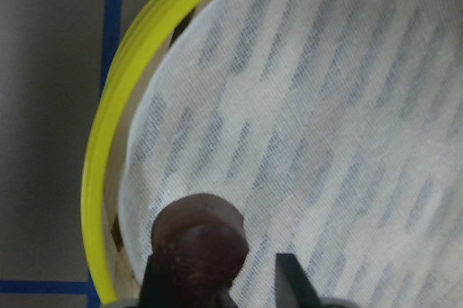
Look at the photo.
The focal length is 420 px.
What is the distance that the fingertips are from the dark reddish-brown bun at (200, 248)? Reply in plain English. Measured from the fingertips, the dark reddish-brown bun at (200, 248) is 2.4 cm away.
